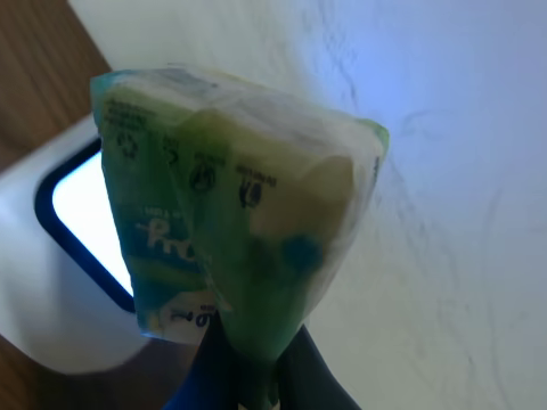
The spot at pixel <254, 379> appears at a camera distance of 2.9 inches.
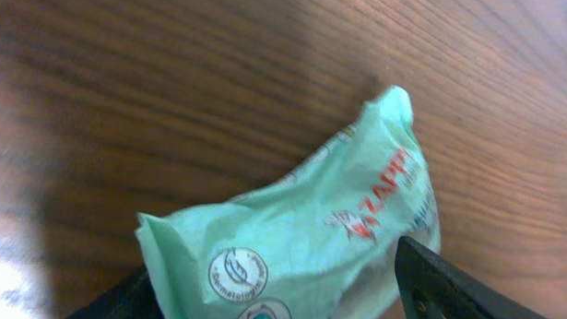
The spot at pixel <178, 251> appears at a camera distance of 2.9 inches.
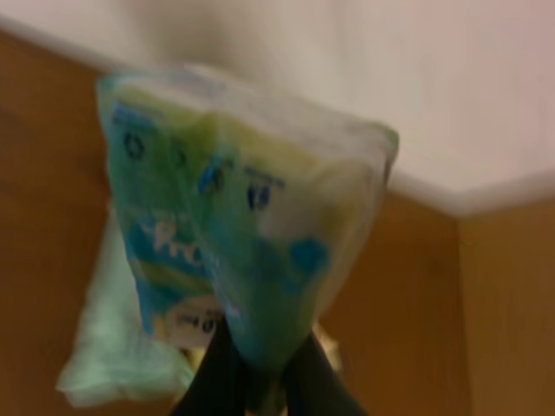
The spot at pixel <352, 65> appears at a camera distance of 11.4 inches.
